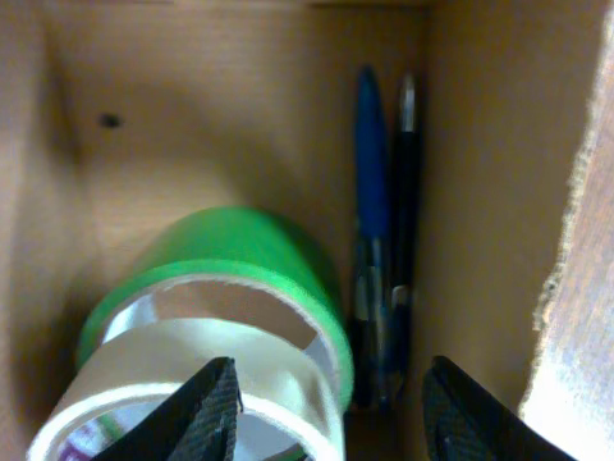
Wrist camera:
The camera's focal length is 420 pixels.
Question: Say how much deeper the surface at x=399, y=237 sits than the surface at x=255, y=252.
Answer: around 0.03 meters

